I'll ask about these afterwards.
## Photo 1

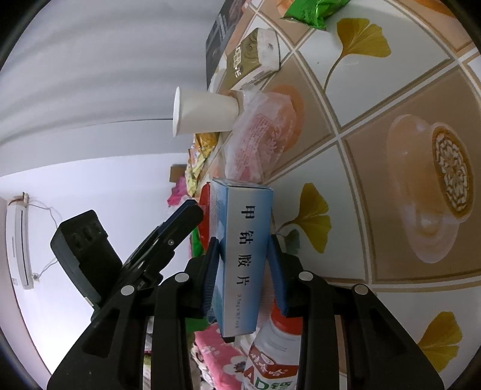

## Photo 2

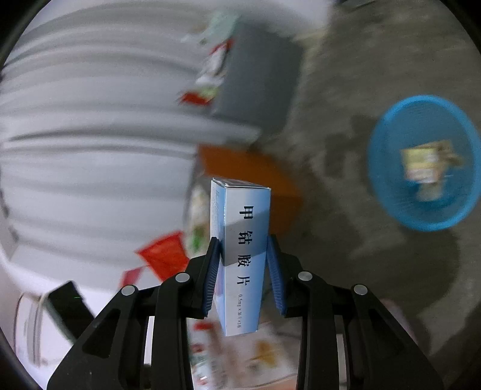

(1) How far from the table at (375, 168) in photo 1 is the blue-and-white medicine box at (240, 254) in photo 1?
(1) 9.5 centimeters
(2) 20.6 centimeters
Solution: 1
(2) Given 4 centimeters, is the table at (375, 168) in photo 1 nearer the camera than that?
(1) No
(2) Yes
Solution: 1
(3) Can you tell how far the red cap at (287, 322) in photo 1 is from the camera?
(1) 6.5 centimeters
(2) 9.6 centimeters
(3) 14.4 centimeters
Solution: 2
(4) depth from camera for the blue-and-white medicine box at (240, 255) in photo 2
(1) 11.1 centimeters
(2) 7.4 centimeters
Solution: 1
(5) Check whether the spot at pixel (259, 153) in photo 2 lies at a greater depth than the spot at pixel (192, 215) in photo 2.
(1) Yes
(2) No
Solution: 1
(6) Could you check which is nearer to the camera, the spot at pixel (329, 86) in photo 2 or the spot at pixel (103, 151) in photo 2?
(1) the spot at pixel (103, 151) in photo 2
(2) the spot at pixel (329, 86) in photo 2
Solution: 2
